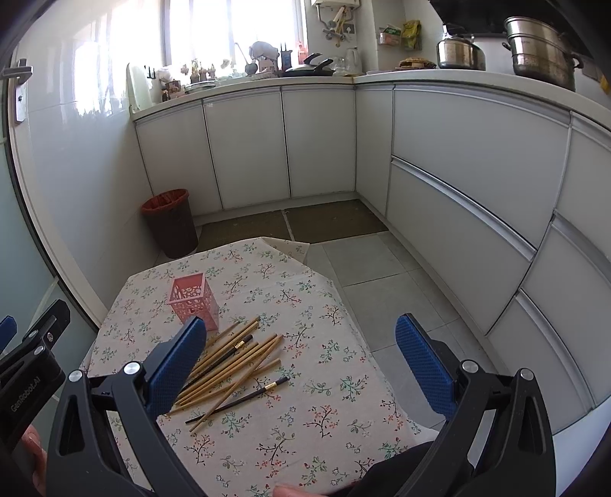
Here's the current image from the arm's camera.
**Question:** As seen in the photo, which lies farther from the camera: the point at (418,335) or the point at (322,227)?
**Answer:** point at (322,227)

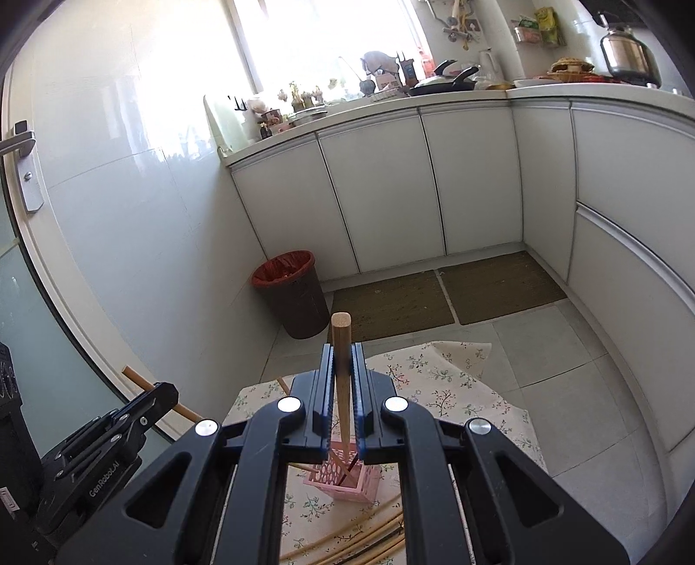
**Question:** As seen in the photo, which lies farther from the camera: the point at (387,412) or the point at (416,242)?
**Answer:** point at (416,242)

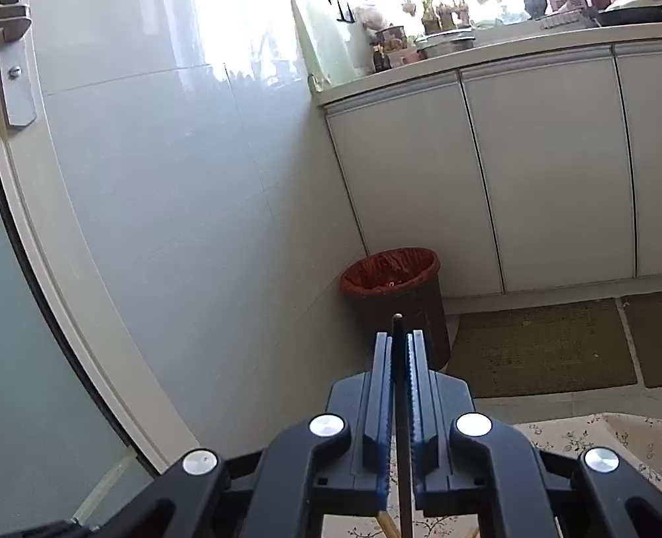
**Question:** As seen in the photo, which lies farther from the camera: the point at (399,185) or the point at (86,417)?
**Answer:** point at (399,185)

